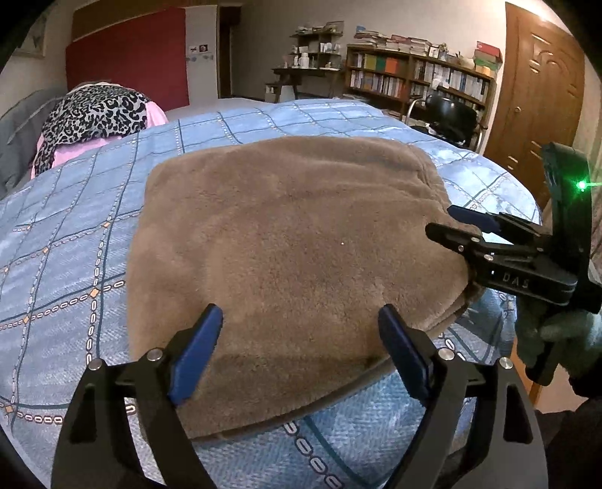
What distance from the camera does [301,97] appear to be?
3059mm

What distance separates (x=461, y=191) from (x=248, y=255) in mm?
371

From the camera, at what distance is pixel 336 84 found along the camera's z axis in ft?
7.333

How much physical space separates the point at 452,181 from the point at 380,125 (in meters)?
0.397

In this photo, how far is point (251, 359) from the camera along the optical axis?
0.325ft

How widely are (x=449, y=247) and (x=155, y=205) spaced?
23.9cm

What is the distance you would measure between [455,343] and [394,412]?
0.079 m

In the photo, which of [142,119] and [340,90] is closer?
[142,119]

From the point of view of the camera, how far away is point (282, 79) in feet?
9.541

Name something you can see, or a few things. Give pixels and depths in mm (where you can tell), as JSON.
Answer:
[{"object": "glossy wooden door", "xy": [542, 83]}, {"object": "brown pants", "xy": [294, 241], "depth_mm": 144}]

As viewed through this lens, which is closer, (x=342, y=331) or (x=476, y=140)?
(x=342, y=331)

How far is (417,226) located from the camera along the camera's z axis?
166mm

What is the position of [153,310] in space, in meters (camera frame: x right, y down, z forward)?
(-0.083, 0.037, 0.109)

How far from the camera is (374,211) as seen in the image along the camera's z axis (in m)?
0.168

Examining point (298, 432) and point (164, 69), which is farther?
point (164, 69)

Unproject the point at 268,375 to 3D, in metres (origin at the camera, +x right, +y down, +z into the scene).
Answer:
(-0.015, 0.061, 0.096)

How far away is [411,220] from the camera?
16.9 centimetres

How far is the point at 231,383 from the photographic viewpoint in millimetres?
92
